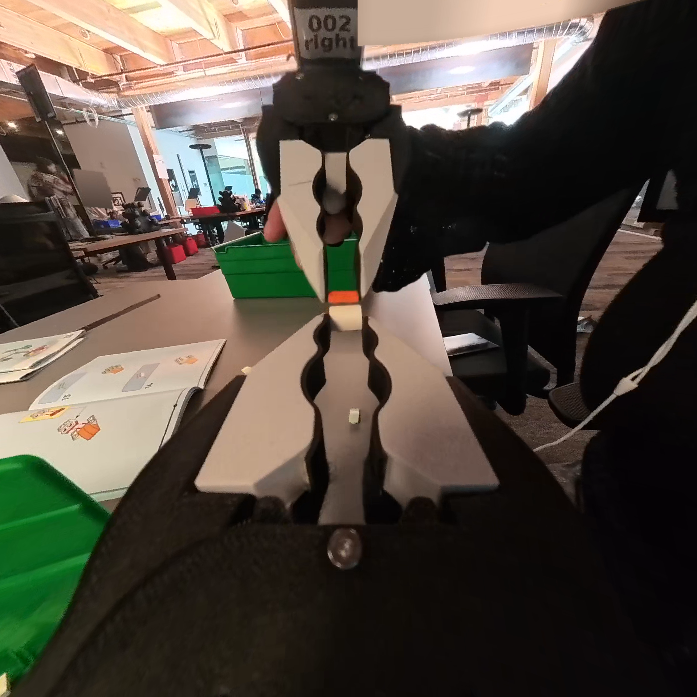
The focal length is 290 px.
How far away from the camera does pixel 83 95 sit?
4.984 metres

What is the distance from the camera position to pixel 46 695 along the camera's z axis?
0.039 metres

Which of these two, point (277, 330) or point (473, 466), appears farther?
point (277, 330)

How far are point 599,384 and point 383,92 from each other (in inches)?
11.26

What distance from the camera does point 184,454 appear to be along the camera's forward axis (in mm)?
70

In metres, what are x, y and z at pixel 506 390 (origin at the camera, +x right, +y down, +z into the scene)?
(0.387, 0.104, 0.718)

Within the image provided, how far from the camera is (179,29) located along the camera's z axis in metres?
4.707

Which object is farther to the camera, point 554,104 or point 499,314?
point 499,314

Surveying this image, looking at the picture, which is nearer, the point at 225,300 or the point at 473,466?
the point at 473,466

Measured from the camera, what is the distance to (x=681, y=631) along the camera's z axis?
151mm

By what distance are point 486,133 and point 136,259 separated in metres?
6.000

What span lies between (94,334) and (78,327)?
0.069 m

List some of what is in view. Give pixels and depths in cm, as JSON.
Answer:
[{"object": "small white brick", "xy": [345, 316], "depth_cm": 14.5}]

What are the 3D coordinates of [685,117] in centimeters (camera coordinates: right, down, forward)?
(25.0, -17.1, 21.7)

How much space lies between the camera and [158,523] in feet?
0.186

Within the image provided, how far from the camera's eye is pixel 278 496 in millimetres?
66

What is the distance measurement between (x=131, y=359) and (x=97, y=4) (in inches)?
254.35

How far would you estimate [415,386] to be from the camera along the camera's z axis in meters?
0.091
